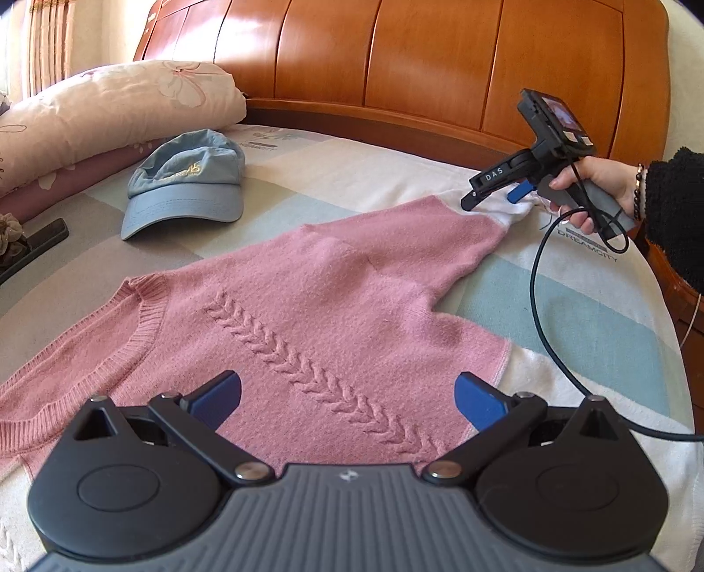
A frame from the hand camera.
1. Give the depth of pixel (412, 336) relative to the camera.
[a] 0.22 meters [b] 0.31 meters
[a] 0.22 meters
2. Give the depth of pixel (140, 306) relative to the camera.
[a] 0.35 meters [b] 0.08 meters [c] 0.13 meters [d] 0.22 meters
[d] 0.22 meters
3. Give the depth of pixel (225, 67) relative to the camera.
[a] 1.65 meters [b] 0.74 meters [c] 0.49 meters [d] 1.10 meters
[b] 0.74 meters
